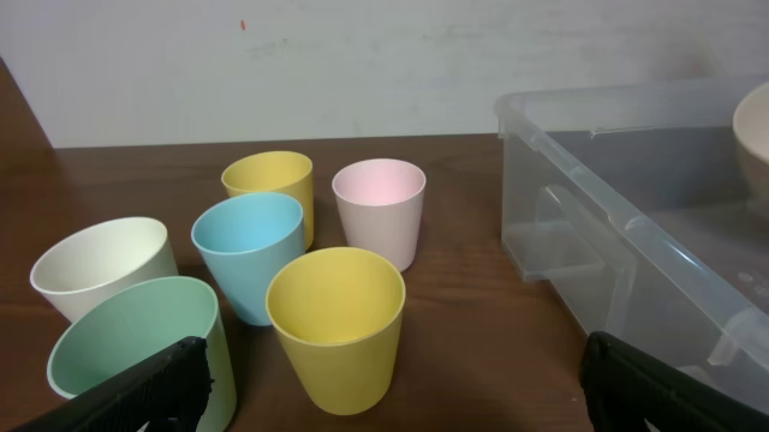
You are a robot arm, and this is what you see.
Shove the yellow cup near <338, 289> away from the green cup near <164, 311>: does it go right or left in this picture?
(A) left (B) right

B

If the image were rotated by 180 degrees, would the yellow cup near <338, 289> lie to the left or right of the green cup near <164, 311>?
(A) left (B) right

A

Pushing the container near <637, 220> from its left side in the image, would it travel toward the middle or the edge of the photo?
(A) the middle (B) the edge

B

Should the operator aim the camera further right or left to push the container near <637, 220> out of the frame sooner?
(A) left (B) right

A

